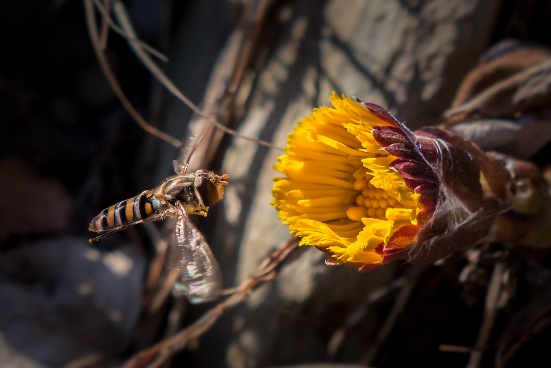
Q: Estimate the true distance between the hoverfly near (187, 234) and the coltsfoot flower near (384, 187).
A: roughly 1.5 cm
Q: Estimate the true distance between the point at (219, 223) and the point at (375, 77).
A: roughly 2.1 cm
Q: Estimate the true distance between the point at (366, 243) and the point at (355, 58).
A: roughly 2.5 cm
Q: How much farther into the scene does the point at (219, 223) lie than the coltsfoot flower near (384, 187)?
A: roughly 2.3 cm
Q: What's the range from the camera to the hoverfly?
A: roughly 4.4 cm
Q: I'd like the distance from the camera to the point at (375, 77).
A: roughly 5.5 cm
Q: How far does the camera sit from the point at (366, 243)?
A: roughly 3.7 cm
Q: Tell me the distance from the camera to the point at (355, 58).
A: roughly 5.6 cm
